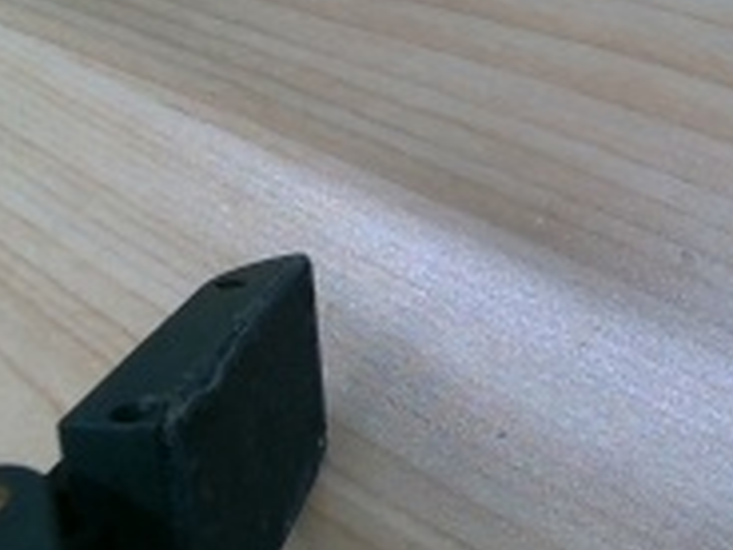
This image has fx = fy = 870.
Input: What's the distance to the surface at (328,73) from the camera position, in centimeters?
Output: Approximately 13.5 cm
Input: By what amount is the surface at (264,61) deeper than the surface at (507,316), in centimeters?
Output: Approximately 2.8 cm
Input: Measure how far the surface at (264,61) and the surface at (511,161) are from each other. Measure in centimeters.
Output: Approximately 4.2 cm
